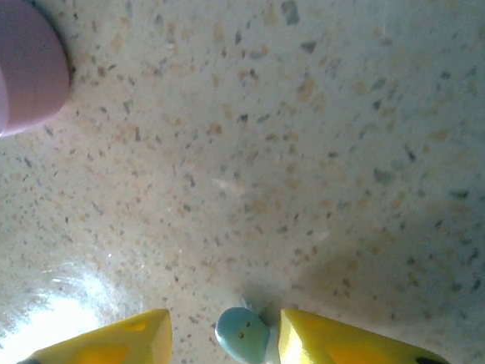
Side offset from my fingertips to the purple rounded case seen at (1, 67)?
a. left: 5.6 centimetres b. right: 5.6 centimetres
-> a
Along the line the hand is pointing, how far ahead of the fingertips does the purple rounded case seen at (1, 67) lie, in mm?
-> 20 millimetres
